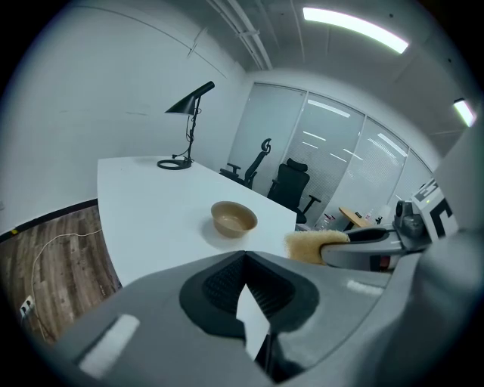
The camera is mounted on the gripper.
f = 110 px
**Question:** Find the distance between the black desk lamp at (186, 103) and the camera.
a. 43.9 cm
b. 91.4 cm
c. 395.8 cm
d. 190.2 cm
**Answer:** a

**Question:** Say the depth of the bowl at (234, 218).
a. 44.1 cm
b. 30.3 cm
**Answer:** b

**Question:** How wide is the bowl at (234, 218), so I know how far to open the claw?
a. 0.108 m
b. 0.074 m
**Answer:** a

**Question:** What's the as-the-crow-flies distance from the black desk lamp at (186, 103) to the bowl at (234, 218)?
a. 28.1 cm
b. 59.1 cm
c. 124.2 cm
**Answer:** b

